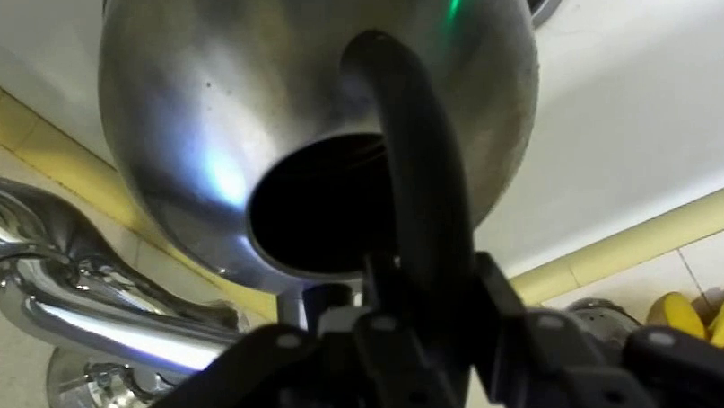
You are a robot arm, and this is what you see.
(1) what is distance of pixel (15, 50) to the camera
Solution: 36.5 centimetres
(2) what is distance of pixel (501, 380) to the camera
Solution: 13.9 centimetres
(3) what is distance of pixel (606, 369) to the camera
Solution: 10.8 centimetres
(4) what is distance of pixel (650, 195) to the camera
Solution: 50.4 centimetres
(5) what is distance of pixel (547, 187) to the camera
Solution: 55.2 centimetres
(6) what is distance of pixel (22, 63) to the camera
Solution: 36.9 centimetres
